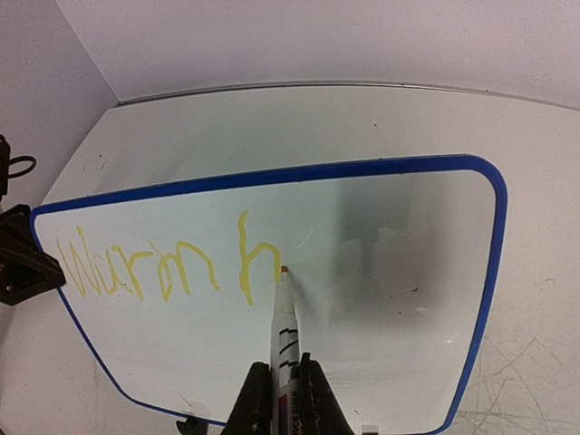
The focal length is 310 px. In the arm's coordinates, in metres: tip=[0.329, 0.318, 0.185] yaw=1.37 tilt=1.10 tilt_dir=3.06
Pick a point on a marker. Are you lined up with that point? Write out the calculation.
Marker: pixel (285, 351)
Spot straight below the gripper: (337, 395)
Error right in the image ~ 0.000 m
Error up in the image ~ 0.007 m
Image right, in the arm's axes = (cos(yaw), sin(yaw)) = (cos(1.37), sin(1.37)) = (0.199, 0.980)
Image up, in the arm's axes = (-sin(yaw), cos(yaw)) = (-0.980, 0.199)
Move = error right * image right + error up * image up = 0.000 * (0.199, 0.980) + 0.007 * (-0.980, 0.199) = (-0.007, 0.001) m
Goal = tip + move = (0.329, 0.318) + (-0.007, 0.001) = (0.322, 0.319) m
Distance to move = sqrt((-0.007)**2 + 0.001**2) = 0.007 m
Lined up (within 0.02 m)? 0.007 < 0.02, so yes
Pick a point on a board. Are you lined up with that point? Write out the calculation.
Board: pixel (390, 244)
Spot straight below the gripper: (337, 395)
Error right in the image ~ 0.042 m
Error up in the image ~ 0.054 m
Image right, in the arm's axes = (cos(yaw), sin(yaw)) = (cos(1.37), sin(1.37)) = (0.199, 0.980)
Image up, in the arm's axes = (-sin(yaw), cos(yaw)) = (-0.980, 0.199)
Move = error right * image right + error up * image up = 0.042 * (0.199, 0.980) + 0.054 * (-0.980, 0.199) = (-0.045, 0.052) m
Goal = tip + move = (0.329, 0.318) + (-0.045, 0.052) = (0.284, 0.370) m
Distance to move = sqrt((-0.045)**2 + 0.052**2) = 0.069 m
Lined up (within 0.02 m)? 0.069 >= 0.02, so no
